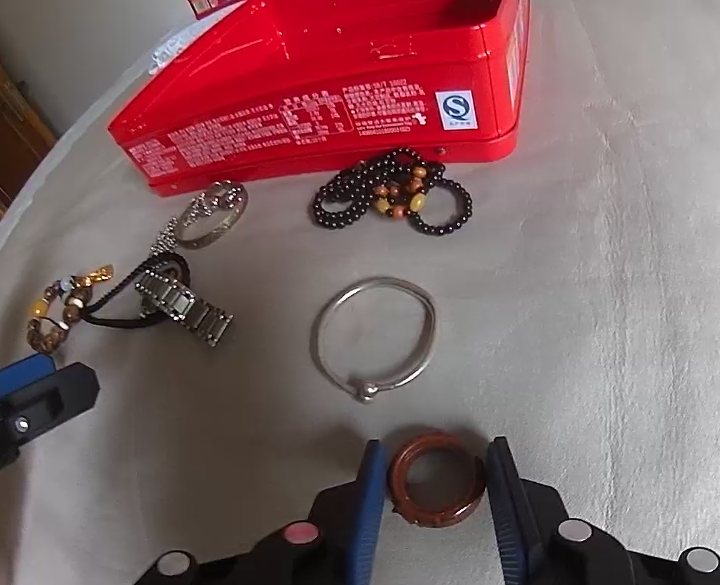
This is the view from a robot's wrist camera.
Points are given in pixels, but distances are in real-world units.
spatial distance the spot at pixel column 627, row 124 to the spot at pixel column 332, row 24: 12.0 inches.
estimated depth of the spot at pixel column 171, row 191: 10.8 inches.
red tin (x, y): column 331, row 67
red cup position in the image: Not in view.
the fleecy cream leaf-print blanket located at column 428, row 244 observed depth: Not in frame.
